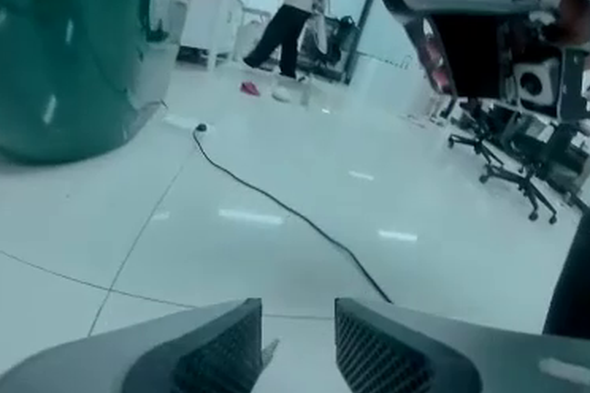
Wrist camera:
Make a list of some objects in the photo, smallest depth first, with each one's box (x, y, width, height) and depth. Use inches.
black office chair: [447, 101, 57, 65], 77.4 in
black office chair: [298, 16, 59, 63], 138.3 in

